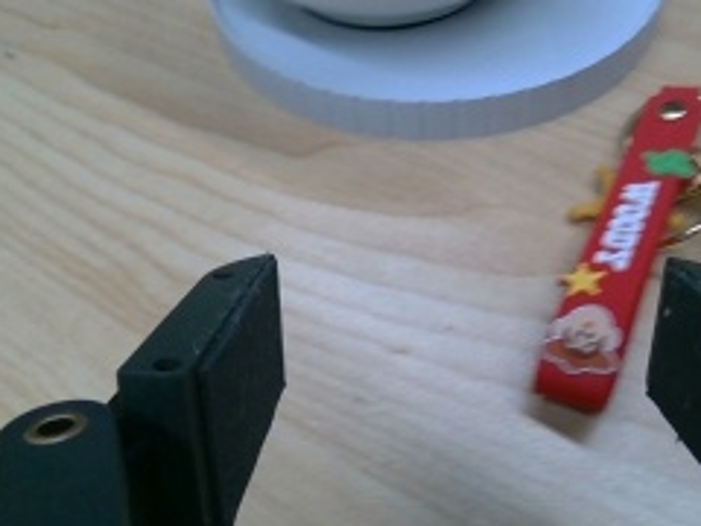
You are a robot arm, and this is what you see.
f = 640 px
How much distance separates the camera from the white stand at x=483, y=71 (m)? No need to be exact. 0.20 meters
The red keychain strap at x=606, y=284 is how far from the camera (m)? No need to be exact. 0.15 meters
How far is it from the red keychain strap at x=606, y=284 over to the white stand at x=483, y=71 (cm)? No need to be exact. 8 centimeters
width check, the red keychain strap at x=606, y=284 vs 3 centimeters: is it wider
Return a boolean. false
